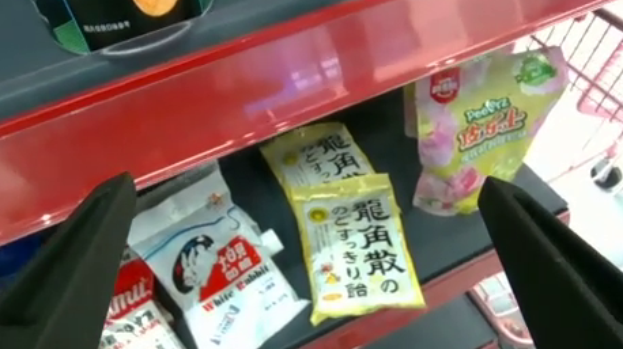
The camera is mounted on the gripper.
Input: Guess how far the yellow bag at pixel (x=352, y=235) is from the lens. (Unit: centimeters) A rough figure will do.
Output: About 57 cm from the camera.
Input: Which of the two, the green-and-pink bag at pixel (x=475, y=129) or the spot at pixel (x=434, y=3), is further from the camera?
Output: Farther: the green-and-pink bag at pixel (x=475, y=129)
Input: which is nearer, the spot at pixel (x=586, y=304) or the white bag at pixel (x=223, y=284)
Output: Looks like the spot at pixel (x=586, y=304).
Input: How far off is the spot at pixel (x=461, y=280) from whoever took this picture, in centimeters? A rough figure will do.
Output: I'd estimate 58 cm.
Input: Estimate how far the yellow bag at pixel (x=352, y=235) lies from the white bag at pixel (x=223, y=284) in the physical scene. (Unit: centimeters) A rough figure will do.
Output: It's about 17 cm.
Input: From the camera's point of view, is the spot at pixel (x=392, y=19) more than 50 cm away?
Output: no
